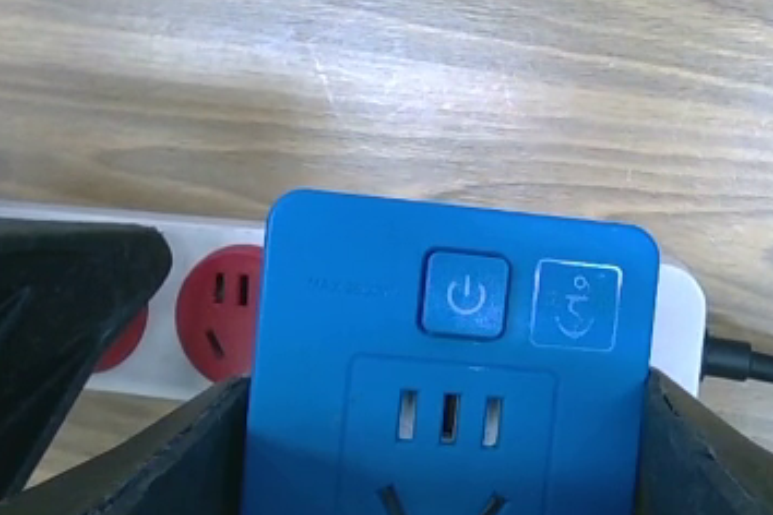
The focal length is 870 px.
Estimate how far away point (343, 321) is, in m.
0.123
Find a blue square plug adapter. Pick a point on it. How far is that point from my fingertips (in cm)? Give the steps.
Where the fingertips would meet: pixel (443, 395), depth ≈ 14.9 cm
Blue square plug adapter: pixel (453, 369), depth ≈ 12.4 cm
Forward = object depth − fingertip depth = 12.4 − 14.9 = -2.5 cm
Right of the fingertips ≈ 0.2 cm
Down from the fingertips ≈ -0.7 cm
Total distance = √(forward² + right² + down²) = √((-2.5)² + 0.2² + (-0.7)²) = 2.6 cm
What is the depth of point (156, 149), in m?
0.244
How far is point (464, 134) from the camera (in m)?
0.231
